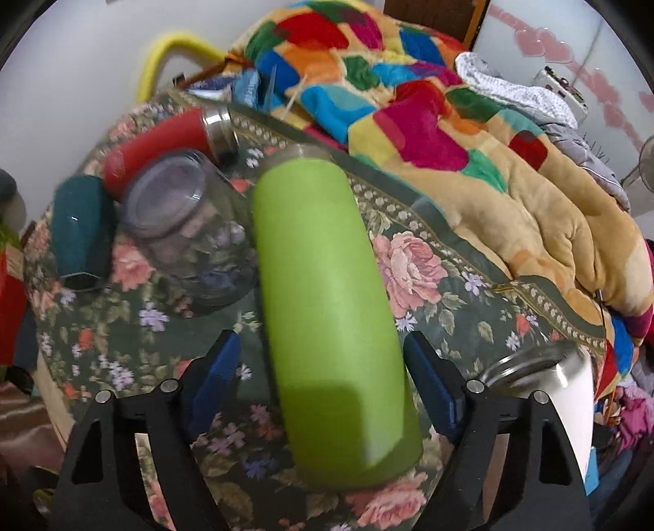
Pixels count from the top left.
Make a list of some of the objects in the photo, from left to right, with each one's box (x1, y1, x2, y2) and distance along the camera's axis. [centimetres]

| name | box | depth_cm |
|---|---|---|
| red bottle | [104, 104, 238, 201] | 16.6 |
| clear plastic jar | [121, 150, 256, 306] | 9.5 |
| blue plastic packet | [188, 74, 240, 91] | 45.6 |
| blue plastic packet | [232, 69, 261, 109] | 37.6 |
| green bottle | [253, 145, 422, 490] | 8.6 |

